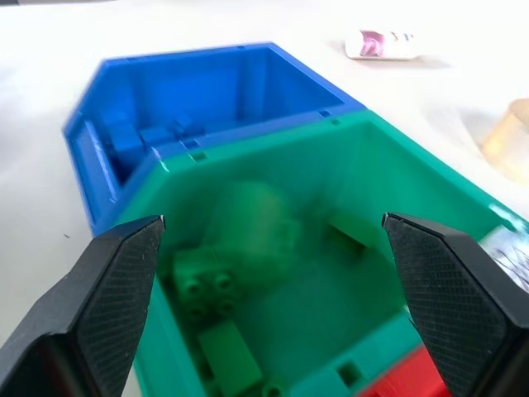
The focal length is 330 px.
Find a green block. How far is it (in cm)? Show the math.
Location: (235, 370)
Opposite edges: (211, 368), (248, 350)
Size in pixels = √((248 - 211)² + (368 - 350)²) = 41 px
Actual size ≈ 1.9 cm
Depth = focal length × actual size / size in pixels = 330 × 1.9 / 41 = 15.3 cm
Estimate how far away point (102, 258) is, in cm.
6.7
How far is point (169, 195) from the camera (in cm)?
15.7
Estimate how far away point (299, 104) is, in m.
0.270
